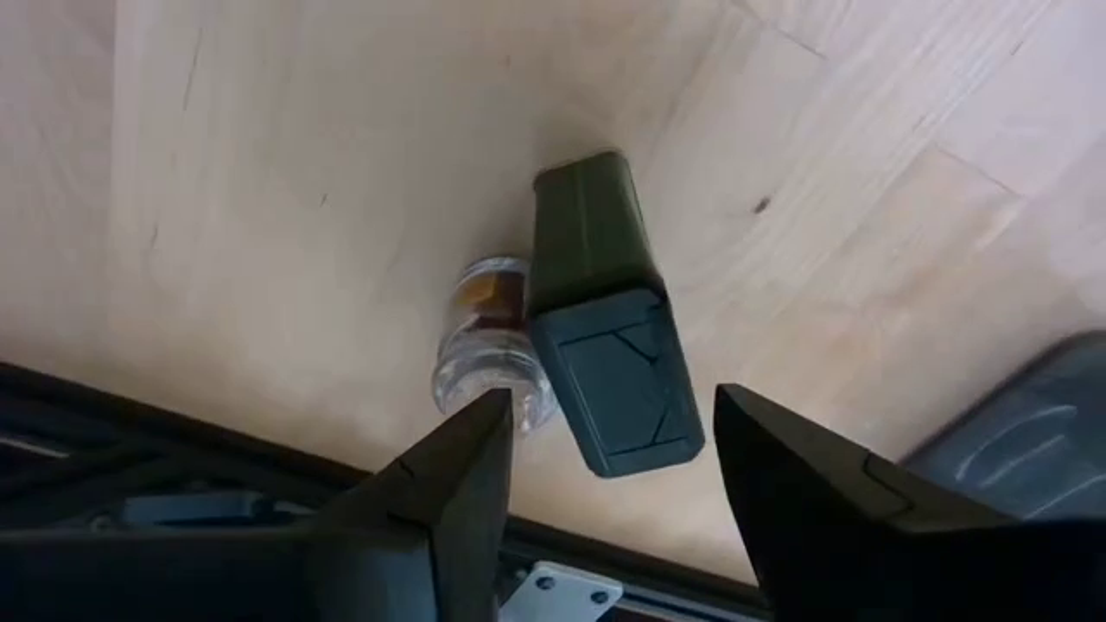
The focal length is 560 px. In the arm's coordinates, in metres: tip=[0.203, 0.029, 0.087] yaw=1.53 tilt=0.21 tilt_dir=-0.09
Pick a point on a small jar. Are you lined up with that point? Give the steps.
Small jar: pixel (486, 351)
Spot straight below the gripper: (606, 362)
Gap right in the image ≈ -0.031 m
Gap up in the image ≈ -0.021 m
Image right, in the arm's axes = (cos(yaw), sin(yaw)) = (cos(1.53), sin(1.53)) = (0.041, 0.999)
Image up, in the arm's axes = (-sin(yaw), cos(yaw)) = (-0.999, 0.041)
Move = gap right × image right + gap up × image up = -0.031 × (0.041, 0.999) + (-0.021) × (-0.999, 0.041) = (0.020, -0.032) m
Target = tip + move = (0.203, 0.029) + (0.020, -0.032) = (0.223, -0.003) m
Distance to move = √(0.020² + (-0.032)²) = 0.038 m
Lined up (within 0.02 m)? 0.038 ≥ 0.02, so no
